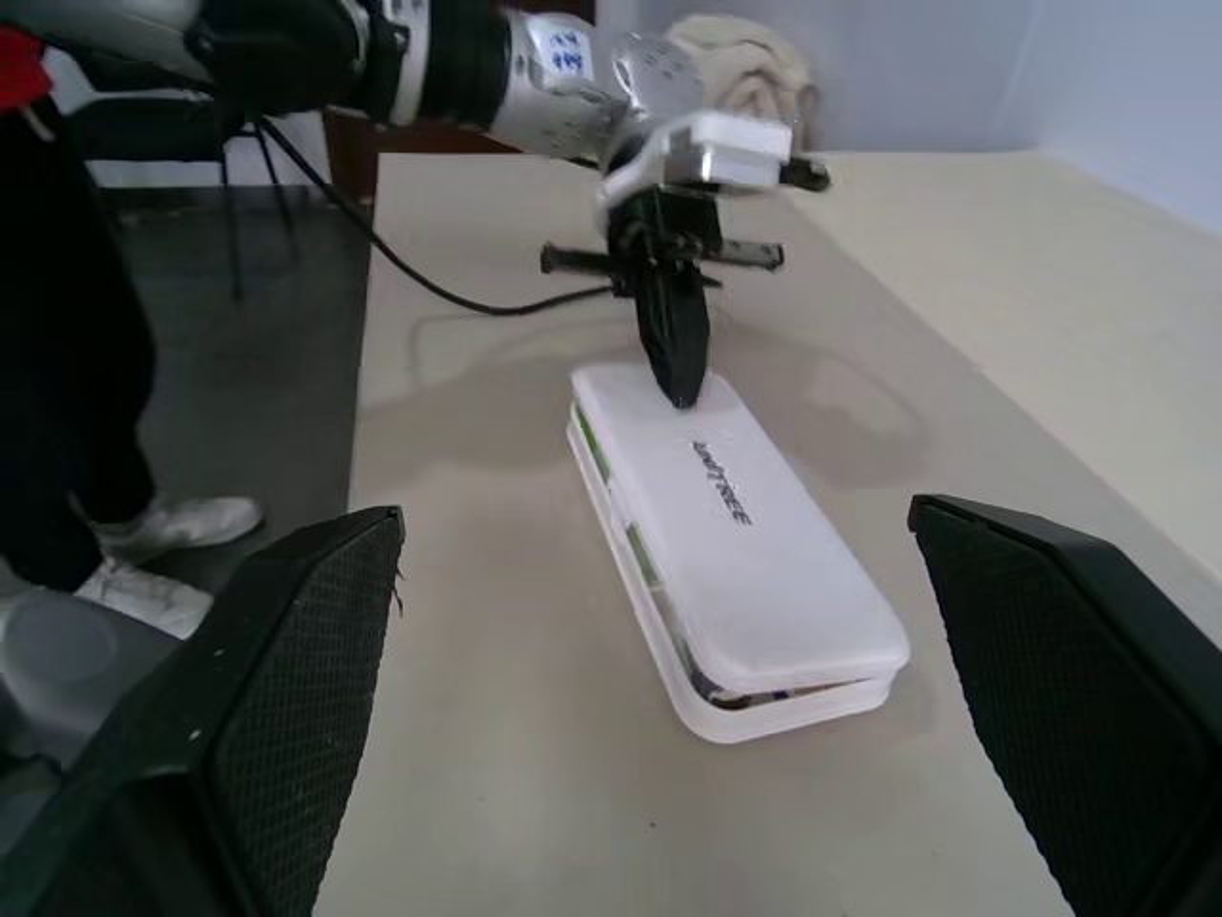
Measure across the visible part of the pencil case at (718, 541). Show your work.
Real size ≈ 9.5 cm
Endpoints: (621, 580), (816, 502)
Apparent size = √((816 - 621)² + (580 - 502)²) = 210 px
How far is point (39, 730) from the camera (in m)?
0.39
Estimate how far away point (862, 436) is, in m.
0.43
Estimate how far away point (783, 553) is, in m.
0.31
